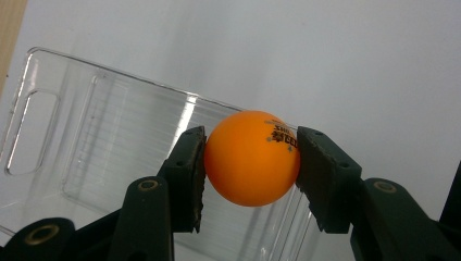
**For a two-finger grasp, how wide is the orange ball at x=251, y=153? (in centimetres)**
3.4 centimetres, roughly.

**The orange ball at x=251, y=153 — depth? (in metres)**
Depth: 0.076 metres.

